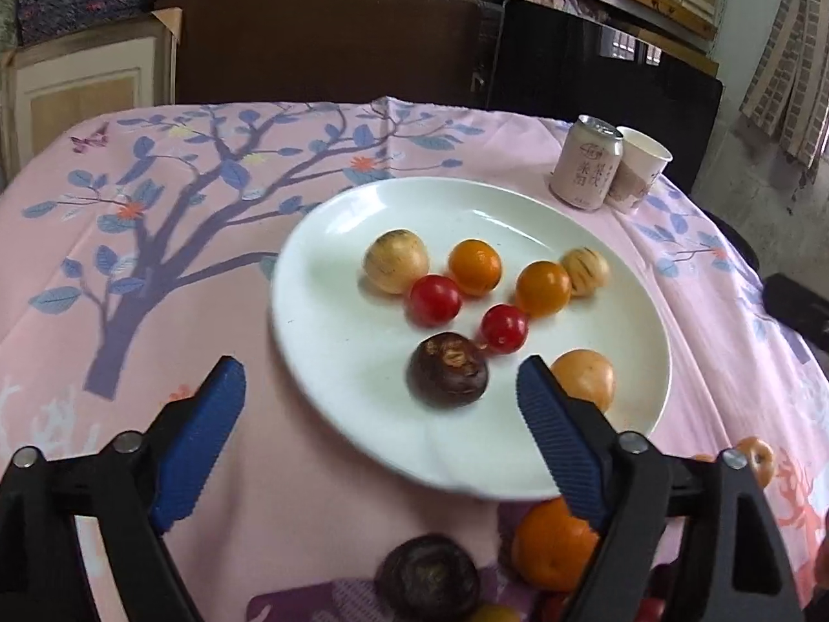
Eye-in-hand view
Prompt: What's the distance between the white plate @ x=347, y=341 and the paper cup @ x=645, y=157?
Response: Around 35.7 centimetres, point to point.

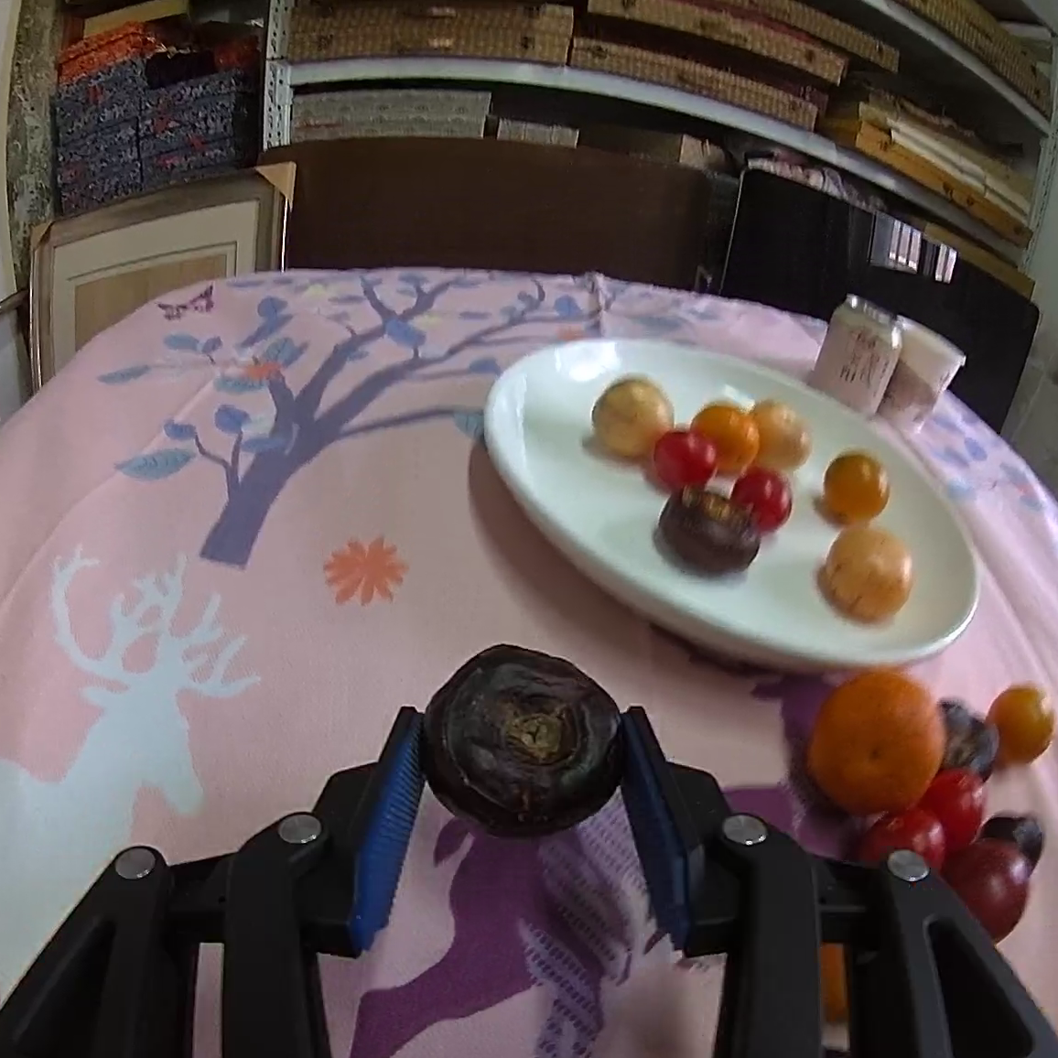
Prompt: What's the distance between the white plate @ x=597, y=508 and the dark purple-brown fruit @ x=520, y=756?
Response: Around 15.4 centimetres, point to point.

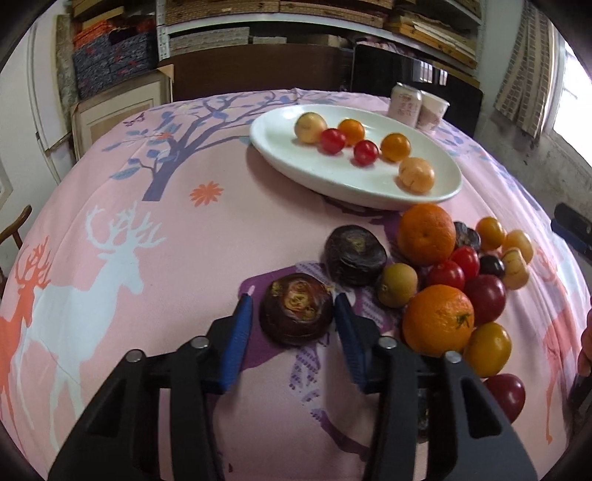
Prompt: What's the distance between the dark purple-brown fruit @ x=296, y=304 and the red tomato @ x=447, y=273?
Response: Around 10.2 centimetres, point to point.

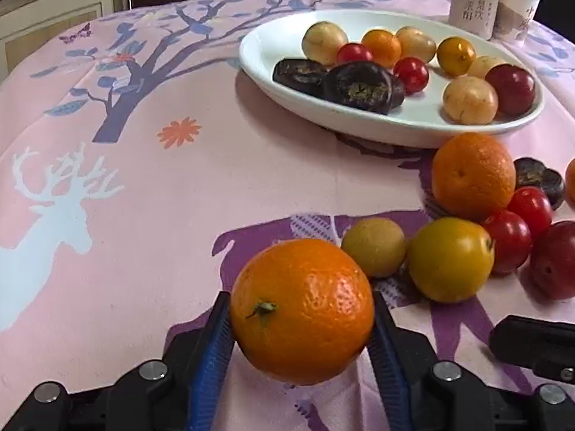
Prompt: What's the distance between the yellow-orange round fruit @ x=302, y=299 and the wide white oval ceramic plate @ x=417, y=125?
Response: Around 13.0 centimetres, point to point.

